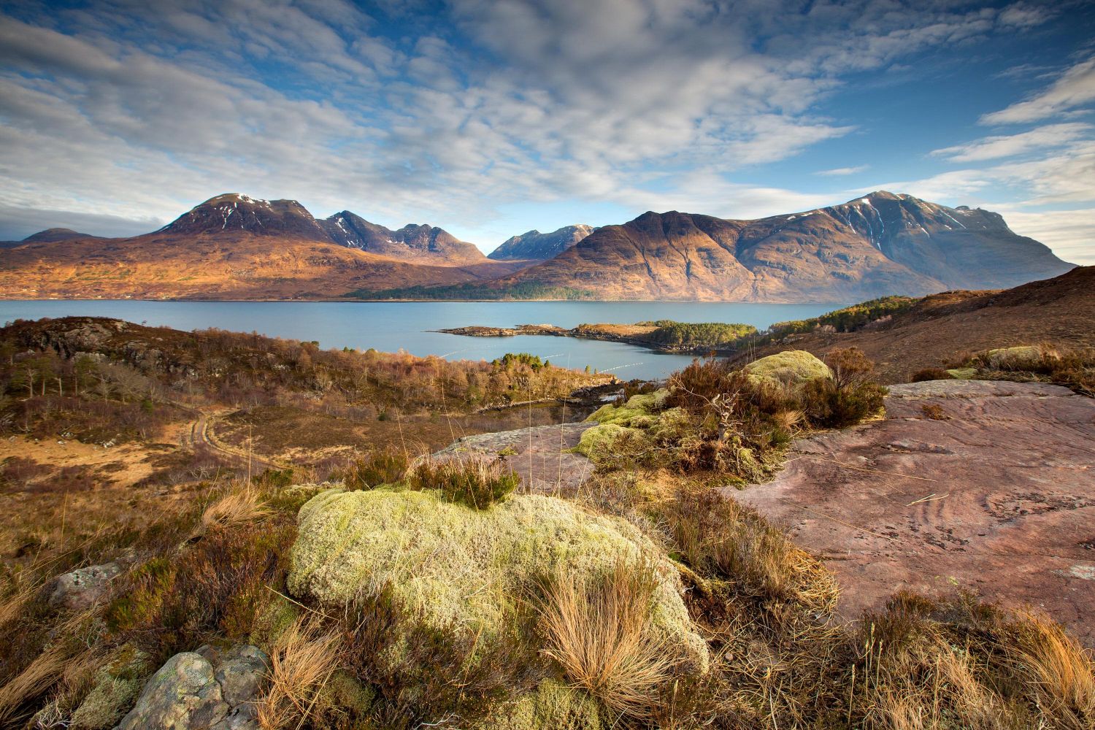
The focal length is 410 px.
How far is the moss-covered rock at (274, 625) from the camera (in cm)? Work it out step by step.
Edge pixels: (290, 600), (253, 644)
Real size ≈ 31.7 cm
Apparent size = √((290 − 253)² + (644 − 600)²) = 57 px
Depth = focal length × real size / apparent size = 410 × 31.7 / 57 = 228.0 cm
